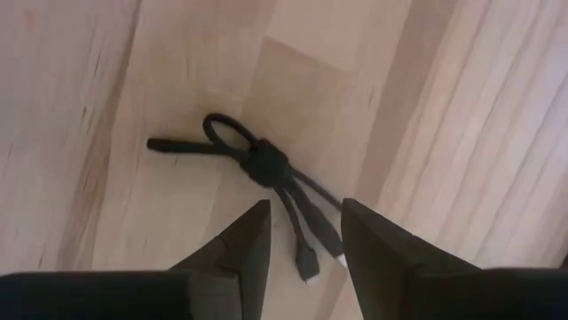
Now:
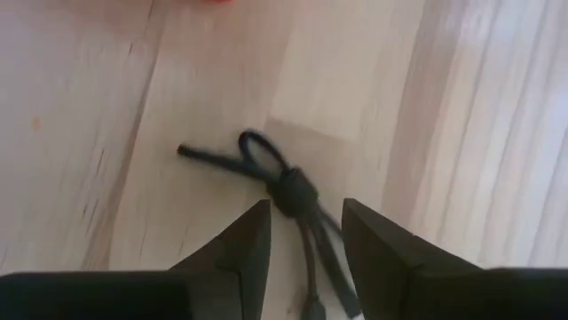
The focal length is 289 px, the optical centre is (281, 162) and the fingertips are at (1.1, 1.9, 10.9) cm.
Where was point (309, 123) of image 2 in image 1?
[304, 50]
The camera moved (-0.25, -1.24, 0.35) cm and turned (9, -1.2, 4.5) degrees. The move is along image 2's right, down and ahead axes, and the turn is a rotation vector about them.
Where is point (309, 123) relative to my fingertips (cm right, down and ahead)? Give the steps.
In image 1: (304, 50)
Lens distortion: small
With the camera's turn undone = (304, 50) rotated by (-9, 1.2, -4.5) degrees = (302, 98)
Disparity in y = 98 − 123 = -25 px
Pixels from centre = 98 − 162 = -64 px
Depth = (focal length × move down − pixels from centre × move ahead) ÷ disparity = (289 × (-1.24) − (-64) × 0.35) ÷ (-25) = (-358.36 − (-22.4)) ÷ (-25) = -335.96 ÷ (-25) = 13.4 cm
Right of the camera = (x − centre x) × depth ÷ focal length = (309 − 281) × 13.4 ÷ 289 = 1.3 cm
Down from the camera = (y − centre y) × depth ÷ focal length = (123 − 162) × 13.4 ÷ 289 = -1.8 cm
Offset = (right, down, depth) − fingertips = (1.3, -1.8, 13.4) − (1.1, 1.9, 10.9) = (0.2, -3.7, 2.5) cm
Between the fingers? no
